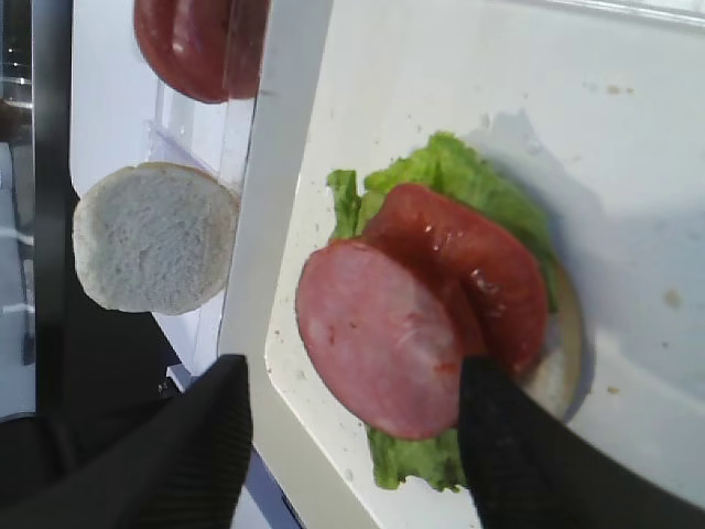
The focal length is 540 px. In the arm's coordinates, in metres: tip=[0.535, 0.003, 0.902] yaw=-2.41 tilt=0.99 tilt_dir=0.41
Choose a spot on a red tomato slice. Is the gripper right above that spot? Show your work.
Red tomato slice: pixel (420, 226)
Going straight down, the gripper lands at: (452, 371)
Gap right in the picture ~ -0.016 m
Gap up in the picture ~ 0.036 m
Picture right, in the arm's axes = (cos(yaw), sin(yaw)) = (cos(-2.41), sin(-2.41)) = (-0.744, -0.668)
Picture up, in the arm's axes = (-sin(yaw), cos(yaw)) = (0.668, -0.744)
Move = gap right * picture right + gap up * picture up = -0.016 * (-0.744, -0.668) + 0.036 * (0.668, -0.744) = (0.036, -0.016) m
New position = tip + move = (0.535, 0.003) + (0.036, -0.016) = (0.571, -0.013) m
Distance to move = sqrt(0.036**2 + (-0.016)**2) = 0.039 m
Lined up (within 0.02 m)? 0.039 >= 0.02, so no
